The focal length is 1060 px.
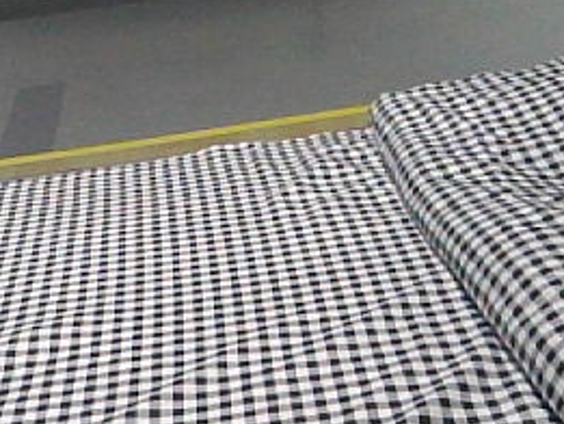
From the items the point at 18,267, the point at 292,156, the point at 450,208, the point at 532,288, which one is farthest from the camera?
the point at 292,156

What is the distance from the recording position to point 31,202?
143.7 cm

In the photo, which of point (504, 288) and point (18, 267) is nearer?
point (504, 288)

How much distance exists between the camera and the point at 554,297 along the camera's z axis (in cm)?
90.5

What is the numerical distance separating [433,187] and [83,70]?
2853mm

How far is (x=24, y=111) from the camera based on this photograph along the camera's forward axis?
11.578 feet

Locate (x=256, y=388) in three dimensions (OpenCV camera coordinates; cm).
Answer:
(-2.3, 15.8, 95.6)

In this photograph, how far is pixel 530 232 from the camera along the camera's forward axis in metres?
1.015

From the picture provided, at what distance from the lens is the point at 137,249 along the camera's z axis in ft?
4.123

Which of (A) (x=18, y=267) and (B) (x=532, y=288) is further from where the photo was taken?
(A) (x=18, y=267)

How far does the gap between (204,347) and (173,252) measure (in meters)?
0.228

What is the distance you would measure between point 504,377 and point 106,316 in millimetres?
422

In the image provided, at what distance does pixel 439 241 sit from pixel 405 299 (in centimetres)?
10.0

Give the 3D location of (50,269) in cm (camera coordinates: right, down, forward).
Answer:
(-26.5, 6.6, 123.7)

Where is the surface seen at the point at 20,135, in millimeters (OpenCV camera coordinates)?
(-803, -235, 3326)

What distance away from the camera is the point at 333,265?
1155mm

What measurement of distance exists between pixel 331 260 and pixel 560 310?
0.327 metres

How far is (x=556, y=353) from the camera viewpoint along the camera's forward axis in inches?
33.54

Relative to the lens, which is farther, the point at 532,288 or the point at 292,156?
the point at 292,156

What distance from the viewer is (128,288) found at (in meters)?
1.163

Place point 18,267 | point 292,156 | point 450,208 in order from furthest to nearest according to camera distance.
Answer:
point 292,156
point 18,267
point 450,208

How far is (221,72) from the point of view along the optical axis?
12.025 ft

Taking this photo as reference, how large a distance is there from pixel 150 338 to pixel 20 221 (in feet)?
1.307
